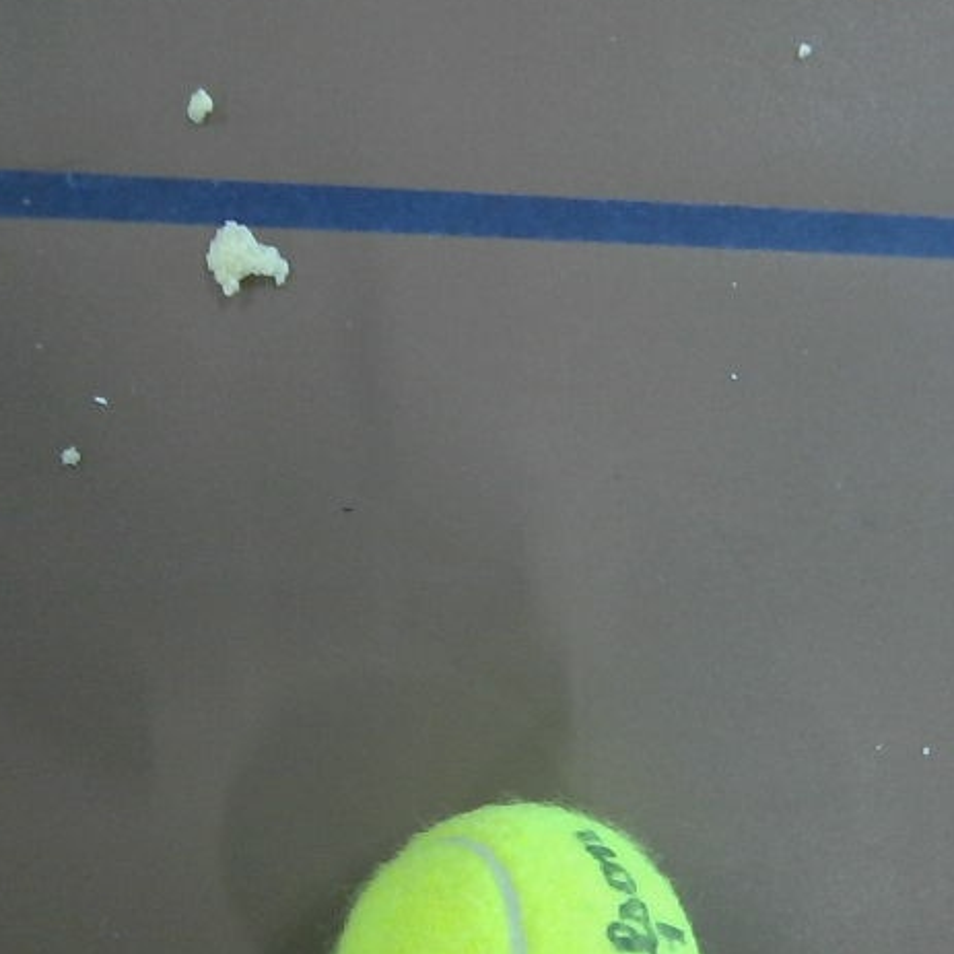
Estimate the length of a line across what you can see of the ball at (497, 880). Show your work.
Physical span ≈ 5.5 cm
Edges: (369, 880), (666, 880)
Apparent span = 666 - 369 = 297 px
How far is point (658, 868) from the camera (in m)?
0.21
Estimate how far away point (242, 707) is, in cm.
20.1
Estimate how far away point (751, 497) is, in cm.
21.7
